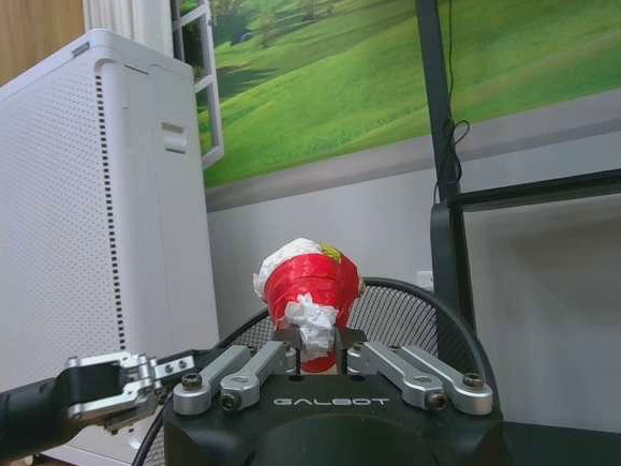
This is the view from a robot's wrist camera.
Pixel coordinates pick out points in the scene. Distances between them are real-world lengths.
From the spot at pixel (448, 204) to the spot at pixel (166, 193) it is 64.8 centimetres.
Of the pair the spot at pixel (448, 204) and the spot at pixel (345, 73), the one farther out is the spot at pixel (345, 73).
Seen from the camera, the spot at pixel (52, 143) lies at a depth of 99.6 centimetres.
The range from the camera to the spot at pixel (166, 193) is 101.0 centimetres.
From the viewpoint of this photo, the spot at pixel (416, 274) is 107.7 centimetres away.
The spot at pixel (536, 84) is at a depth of 93.3 centimetres.
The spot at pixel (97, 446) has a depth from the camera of 94.0 centimetres.
